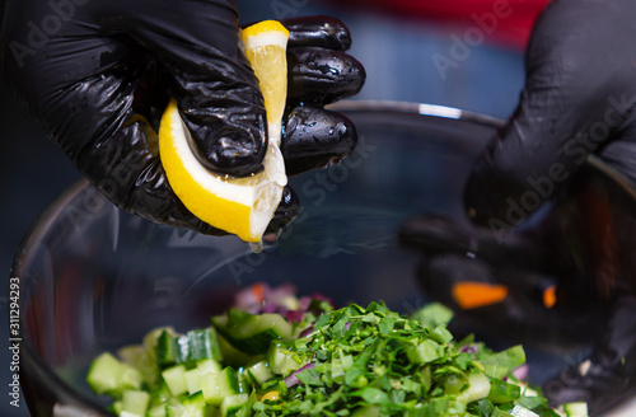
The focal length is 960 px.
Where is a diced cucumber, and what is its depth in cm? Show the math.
Location: (252, 329)
Endpoints: (213, 323), (291, 333)
Size in pixels = √((291 − 213)² + (333 − 323)²) = 79 px
Physical size ≈ 2.9 cm
Distance from the camera = focal length × physical size / size in pixels = 960 × 2.9 / 79 = 35.2 cm
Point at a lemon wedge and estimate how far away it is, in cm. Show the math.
Location: (233, 191)
Endpoints: (213, 224), (274, 20)
Size in pixels = √((274 − 213)² + (224 − 20)²) = 213 px
Physical size ≈ 6.8 cm
Distance from the camera = focal length × physical size / size in pixels = 960 × 6.8 / 213 = 30.6 cm
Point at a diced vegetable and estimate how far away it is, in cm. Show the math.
Location: (112, 376)
Endpoints: (88, 371), (140, 382)
Size in pixels = √((140 − 88)² + (382 − 371)²) = 53 px
Physical size ≈ 1.9 cm
Distance from the camera = focal length × physical size / size in pixels = 960 × 1.9 / 53 = 34.4 cm
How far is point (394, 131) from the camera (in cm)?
38.8
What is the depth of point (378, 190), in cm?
39.5
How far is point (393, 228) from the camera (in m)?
0.392
